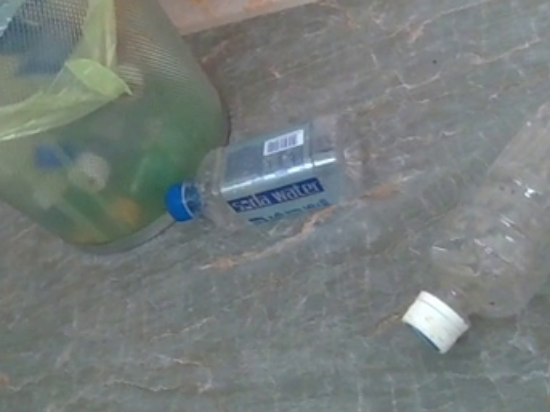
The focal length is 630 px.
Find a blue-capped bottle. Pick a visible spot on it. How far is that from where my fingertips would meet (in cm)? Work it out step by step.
Where the fingertips would meet: at (238, 402), depth ≈ 9.3 cm
Blue-capped bottle: at (299, 170), depth ≈ 44.9 cm
Ahead = object depth − fingertip depth = 44.9 − 9.3 = 35.6 cm
Right of the fingertips ≈ 4.5 cm
Down from the fingertips ≈ -3.2 cm
Distance = √(ahead² + right² + down²) = √(35.6² + 4.5² + (-3.2)²) = 36.0 cm
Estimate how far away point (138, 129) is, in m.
0.50
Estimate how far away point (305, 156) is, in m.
0.45
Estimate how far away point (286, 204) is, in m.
0.47
